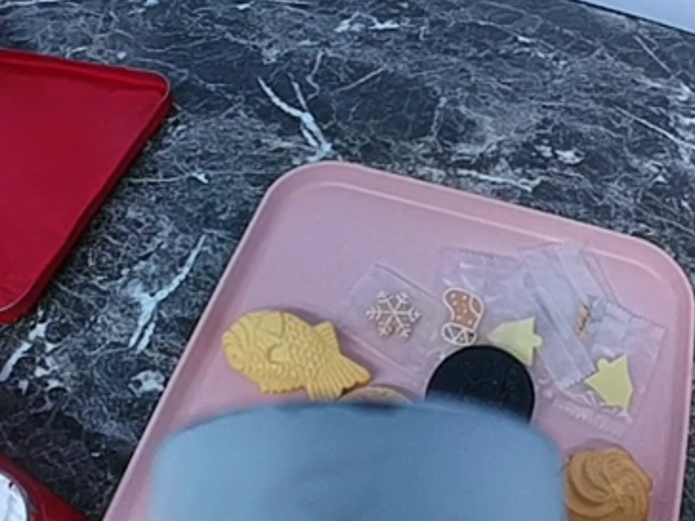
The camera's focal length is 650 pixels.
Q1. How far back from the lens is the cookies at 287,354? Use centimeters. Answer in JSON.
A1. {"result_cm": 27.1}

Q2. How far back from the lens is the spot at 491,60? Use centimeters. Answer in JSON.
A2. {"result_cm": 40.7}

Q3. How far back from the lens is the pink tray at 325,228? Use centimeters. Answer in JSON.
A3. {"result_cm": 32.5}

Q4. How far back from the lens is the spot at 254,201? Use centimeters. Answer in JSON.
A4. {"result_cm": 34.2}

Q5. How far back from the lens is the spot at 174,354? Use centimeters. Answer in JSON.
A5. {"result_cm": 29.1}

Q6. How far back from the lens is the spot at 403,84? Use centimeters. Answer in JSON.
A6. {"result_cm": 39.3}

